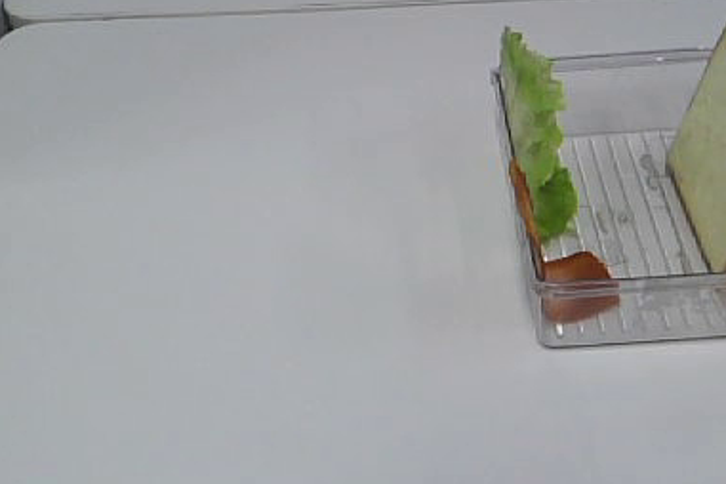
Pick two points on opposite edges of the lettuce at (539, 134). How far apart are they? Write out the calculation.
Real size ≈ 10.1 cm
Edges: (525, 43), (555, 235)
Size in pixels = √((555 - 525)² + (235 - 43)²) = 194 px
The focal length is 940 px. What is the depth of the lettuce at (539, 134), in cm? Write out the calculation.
Distance from the camera = focal length · real size / size in pixels = 940 · 10.1 / 194 = 48.9 cm
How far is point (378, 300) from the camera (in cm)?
49.9
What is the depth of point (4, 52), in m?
0.667
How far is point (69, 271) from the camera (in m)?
0.519
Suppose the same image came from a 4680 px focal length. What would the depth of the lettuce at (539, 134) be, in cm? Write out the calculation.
Distance from the camera = focal length · real size / size in pixels = 4680 · 10.1 / 194 = 243.6 cm
